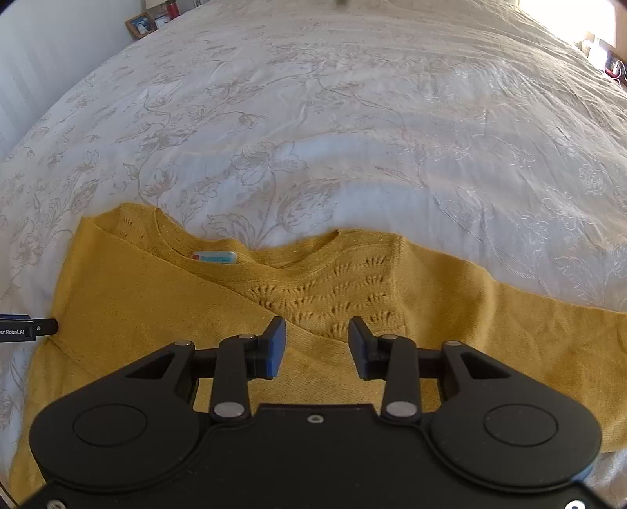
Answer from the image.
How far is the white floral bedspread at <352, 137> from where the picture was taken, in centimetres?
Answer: 28.4
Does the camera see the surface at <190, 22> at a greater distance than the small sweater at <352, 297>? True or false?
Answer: True
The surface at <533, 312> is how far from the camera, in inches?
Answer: 7.0
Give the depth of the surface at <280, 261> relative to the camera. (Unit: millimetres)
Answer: 223
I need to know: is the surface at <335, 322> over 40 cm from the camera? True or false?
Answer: False
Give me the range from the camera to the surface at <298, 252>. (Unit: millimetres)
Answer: 225
